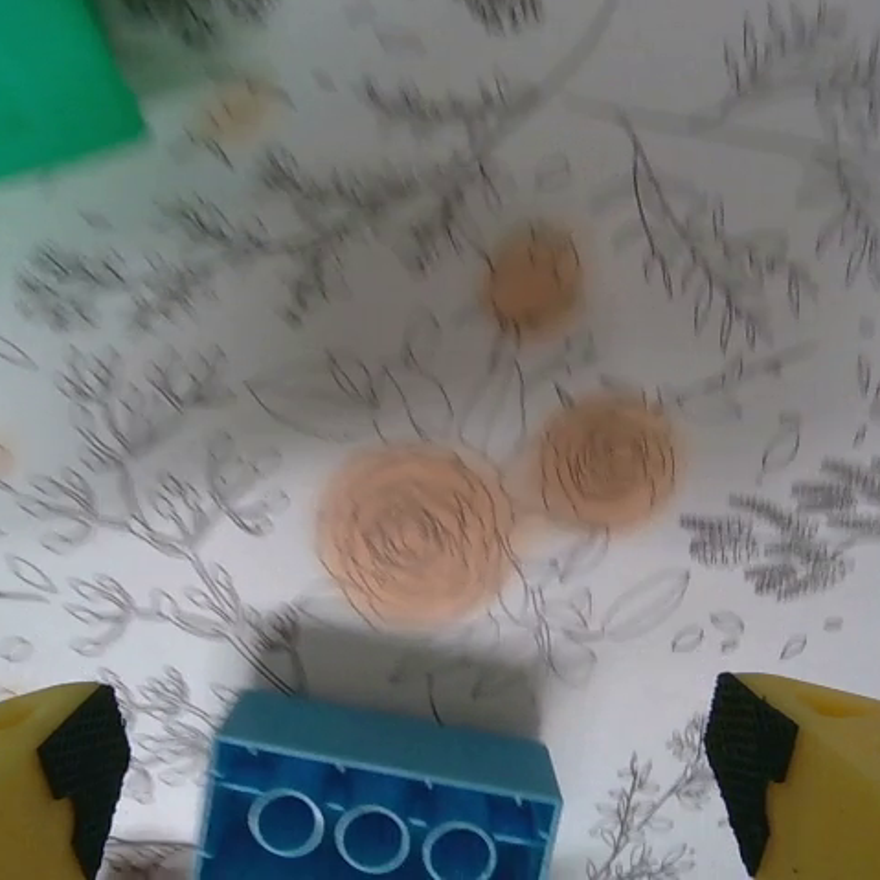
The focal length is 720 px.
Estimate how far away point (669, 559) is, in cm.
14.4
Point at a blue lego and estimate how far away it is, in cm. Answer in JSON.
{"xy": [322, 789], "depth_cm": 13.3}
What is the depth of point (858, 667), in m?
0.144
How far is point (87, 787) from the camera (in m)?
0.084
